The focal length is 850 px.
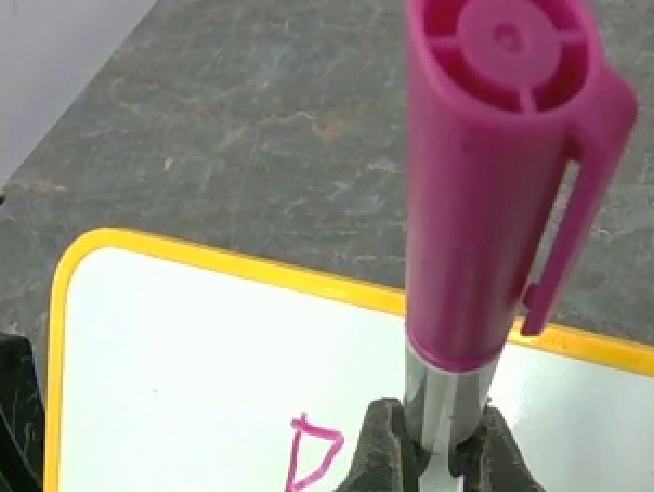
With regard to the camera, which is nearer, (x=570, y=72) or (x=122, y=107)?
(x=570, y=72)

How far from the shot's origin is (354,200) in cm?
50.4

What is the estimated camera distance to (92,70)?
0.793m

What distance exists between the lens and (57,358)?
275 millimetres

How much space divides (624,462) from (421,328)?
11.0 centimetres

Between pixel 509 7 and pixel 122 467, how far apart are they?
0.235 m

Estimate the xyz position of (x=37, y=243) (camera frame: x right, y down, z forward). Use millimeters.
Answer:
(-200, 0, 631)

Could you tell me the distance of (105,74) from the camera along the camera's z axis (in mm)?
714

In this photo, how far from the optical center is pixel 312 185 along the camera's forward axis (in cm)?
52.8

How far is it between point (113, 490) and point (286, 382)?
0.078 meters

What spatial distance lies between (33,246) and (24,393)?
343 mm

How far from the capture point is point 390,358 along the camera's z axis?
20.7 cm

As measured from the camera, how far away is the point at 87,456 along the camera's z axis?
0.271 metres

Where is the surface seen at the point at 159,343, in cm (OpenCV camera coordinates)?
(-4.7, 2.8, 25.2)

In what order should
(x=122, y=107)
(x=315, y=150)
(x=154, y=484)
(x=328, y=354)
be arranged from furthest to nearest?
(x=122, y=107), (x=315, y=150), (x=154, y=484), (x=328, y=354)

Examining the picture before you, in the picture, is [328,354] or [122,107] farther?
[122,107]

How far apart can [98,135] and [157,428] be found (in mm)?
453

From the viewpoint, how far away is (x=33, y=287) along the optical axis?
60.5cm

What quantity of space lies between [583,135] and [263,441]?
0.188 meters

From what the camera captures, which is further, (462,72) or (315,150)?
(315,150)

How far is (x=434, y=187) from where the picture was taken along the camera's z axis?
64mm

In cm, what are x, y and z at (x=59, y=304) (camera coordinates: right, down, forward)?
(-8.1, 1.9, 27.4)

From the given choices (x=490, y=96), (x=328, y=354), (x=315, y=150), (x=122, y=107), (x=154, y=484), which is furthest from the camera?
(x=122, y=107)
